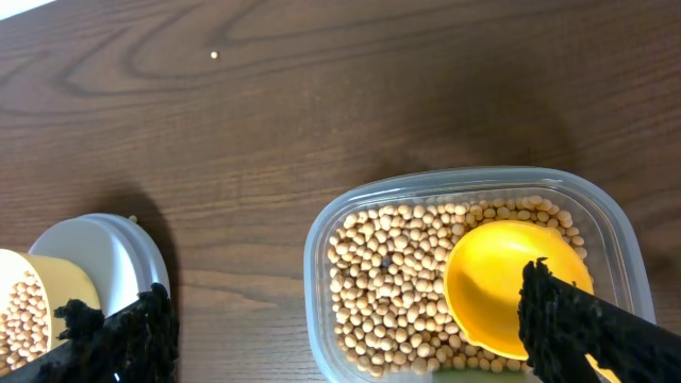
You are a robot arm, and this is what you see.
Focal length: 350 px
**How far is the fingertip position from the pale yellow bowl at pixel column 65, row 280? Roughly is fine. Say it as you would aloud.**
Twenty-five centimetres

